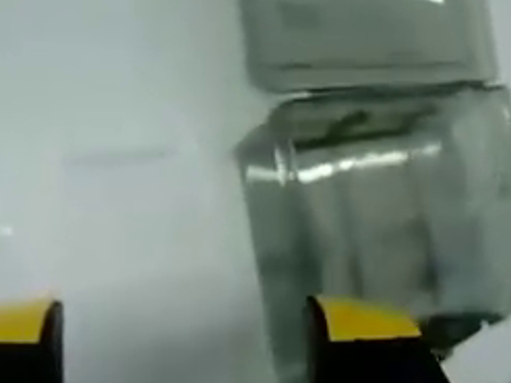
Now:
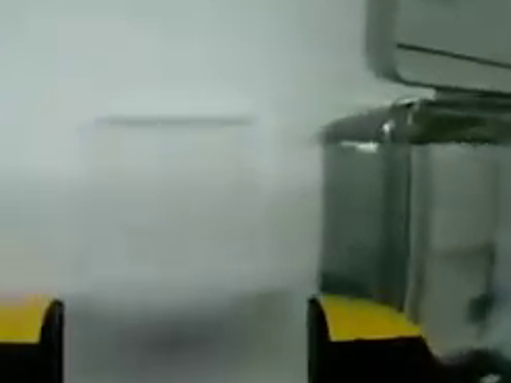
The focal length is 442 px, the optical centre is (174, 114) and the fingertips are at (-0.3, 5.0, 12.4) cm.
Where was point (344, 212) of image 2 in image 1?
[263, 210]
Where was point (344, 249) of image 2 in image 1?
[270, 240]
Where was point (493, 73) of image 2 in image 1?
[377, 74]
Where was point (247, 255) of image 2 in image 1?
[196, 257]
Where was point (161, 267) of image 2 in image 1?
[127, 276]
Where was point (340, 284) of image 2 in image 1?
[276, 267]
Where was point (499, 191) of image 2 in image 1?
[414, 172]
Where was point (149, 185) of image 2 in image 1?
[108, 210]
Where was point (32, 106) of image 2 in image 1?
[7, 165]
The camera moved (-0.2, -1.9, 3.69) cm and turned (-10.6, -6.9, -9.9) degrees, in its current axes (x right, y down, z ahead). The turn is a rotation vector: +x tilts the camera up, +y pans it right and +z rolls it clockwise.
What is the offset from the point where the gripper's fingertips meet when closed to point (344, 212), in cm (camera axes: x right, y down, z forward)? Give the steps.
Same point in image 1: (263, 210)
Lens distortion: noticeable, but triangulation still works here
With the camera's turn undone = (263, 210) rotated by (10.6, 6.9, 9.9) degrees = (306, 147)
Disparity in y = 147 - 212 = -65 px
Pixels from centre = 147 - 114 = 33 px
Depth = (focal length * move down - pixels from centre * move ahead) / disparity = (442 * (-1.9) - 33 * 3.69) / (-65) = (-839.8 - 121.77) / (-65) = -961.57 / (-65) = 14.8 cm
Right of the camera ≈ 6.1 cm
Down from the camera ≈ 3.5 cm
Offset = (right, down, depth) - fingertips = (6.1, 3.5, 14.8) - (-0.3, 5.0, 12.4) = (6.4, -1.5, 2.4) cm
Would closing now pinch that exact spot? no
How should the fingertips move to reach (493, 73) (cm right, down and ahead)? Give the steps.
Same point in image 1: (377, 74)
Lens distortion: too large to triangulate
Estimated depth ≈ 13.0 cm
Right of the camera ≈ 11.6 cm
Down from the camera ≈ -1.5 cm
Offset = (right, down, depth) - fingertips = (11.6, -1.5, 13.0) - (-0.3, 5.0, 12.4) = (11.9, -6.5, 0.6) cm
Would closing now pinch that exact spot? no
